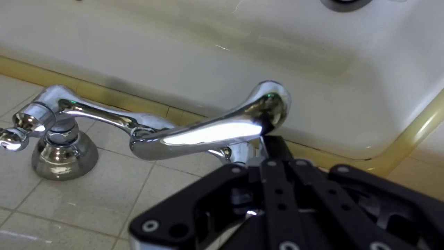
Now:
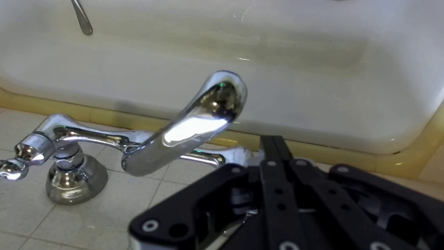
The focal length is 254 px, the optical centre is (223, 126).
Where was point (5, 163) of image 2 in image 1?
[4, 132]
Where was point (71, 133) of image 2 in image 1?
[75, 107]
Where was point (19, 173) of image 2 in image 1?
[19, 144]
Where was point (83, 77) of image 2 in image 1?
[71, 46]
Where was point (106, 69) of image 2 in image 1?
[97, 41]
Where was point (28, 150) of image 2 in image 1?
[29, 120]
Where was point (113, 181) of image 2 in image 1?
[104, 160]
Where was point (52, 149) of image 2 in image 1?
[53, 121]
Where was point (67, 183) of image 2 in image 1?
[57, 158]
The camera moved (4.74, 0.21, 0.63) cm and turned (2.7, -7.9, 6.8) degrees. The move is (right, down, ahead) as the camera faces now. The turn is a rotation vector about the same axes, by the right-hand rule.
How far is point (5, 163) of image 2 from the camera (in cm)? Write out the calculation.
Same point in image 1: (4, 132)
Lens distortion: small
Without the rotation = (4, 132) rotated by (-2.7, 7.9, -6.8) degrees = (61, 164)
Parallax in x = 61 - 5 = 56 px
Pixels from centre = 61 - 223 = -162 px
Depth = (focal length · move right - pixels from centre · move ahead) / parallax = (254 · 4.74 - (-162) · 0.63) / 56 = (1203.96 - (-102.06)) / 56 = 1306.02 / 56 = 23.3 cm
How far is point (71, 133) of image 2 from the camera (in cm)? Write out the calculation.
Same point in image 1: (75, 107)
Lens distortion: small
Without the rotation = (75, 107) rotated by (-2.7, 7.9, -6.8) degrees = (118, 134)
Parallax in x = 118 - 71 = 47 px
Pixels from centre = 118 - 223 = -105 px
Depth = (focal length · move right - pixels from centre · move ahead) / parallax = (254 · 4.74 - (-105) · 0.63) / 47 = (1203.96 - (-66.15)) / 47 = 1270.11 / 47 = 27.0 cm
